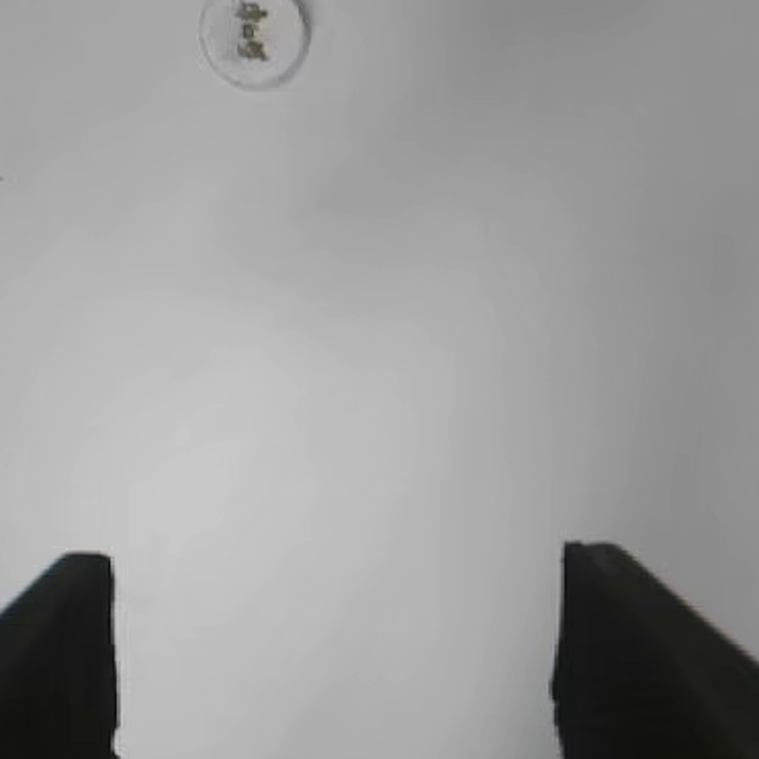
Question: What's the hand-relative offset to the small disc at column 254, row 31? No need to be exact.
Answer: Left: 19 millimetres, then up: 53 millimetres, then forward: 198 millimetres.

